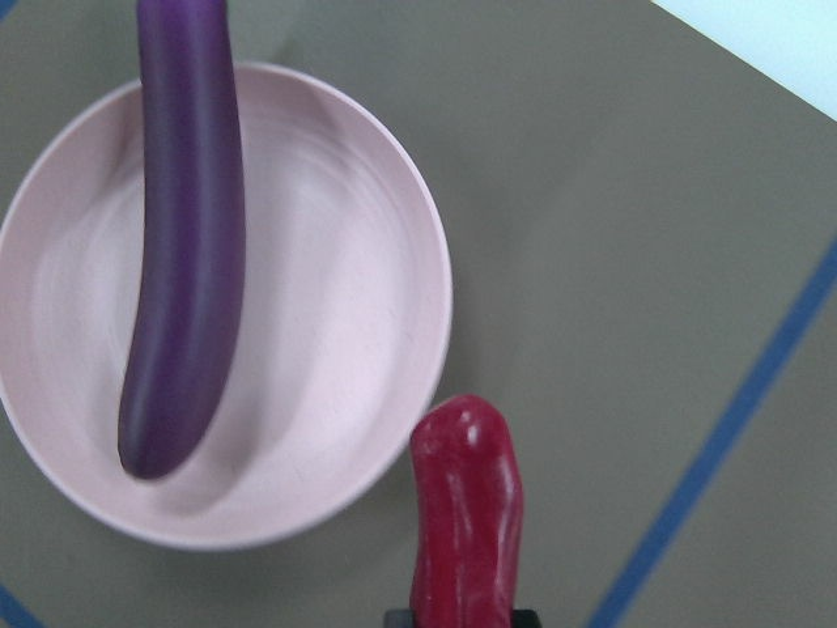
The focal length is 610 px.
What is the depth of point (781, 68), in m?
0.289
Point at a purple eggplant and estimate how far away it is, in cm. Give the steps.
Location: (192, 241)
Endpoints: (144, 237), (243, 242)
Span in the image = √((243 - 144)² + (242 - 237)²) = 99 px
Physical span ≈ 3.8 cm
Distance = focal length × physical span / span in the image = 610 × 3.8 / 99 = 23.4 cm
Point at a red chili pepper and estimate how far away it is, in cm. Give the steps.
Location: (468, 484)
Endpoints: (419, 511), (522, 511)
Span in the image = 522 - 419 = 103 px
Physical span ≈ 2.4 cm
Distance = focal length × physical span / span in the image = 610 × 2.4 / 103 = 14.2 cm
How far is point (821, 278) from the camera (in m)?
0.267
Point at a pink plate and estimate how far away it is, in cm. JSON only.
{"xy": [347, 321], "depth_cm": 26.9}
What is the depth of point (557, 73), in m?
0.290
